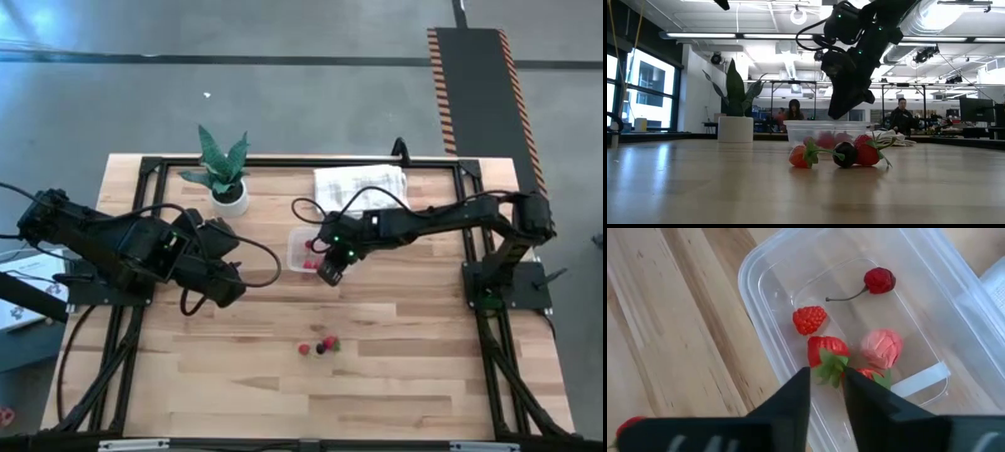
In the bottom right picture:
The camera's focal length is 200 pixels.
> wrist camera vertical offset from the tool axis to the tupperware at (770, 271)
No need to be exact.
5 cm up.
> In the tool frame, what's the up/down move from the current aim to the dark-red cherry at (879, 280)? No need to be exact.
4 cm up.
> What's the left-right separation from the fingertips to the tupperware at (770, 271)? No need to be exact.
4 cm to the left.
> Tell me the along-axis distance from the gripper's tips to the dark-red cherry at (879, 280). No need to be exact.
About 7 cm.
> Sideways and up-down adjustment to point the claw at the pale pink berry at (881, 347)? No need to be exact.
4 cm to the right; 0 cm up.
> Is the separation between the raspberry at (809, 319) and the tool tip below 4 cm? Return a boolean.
False
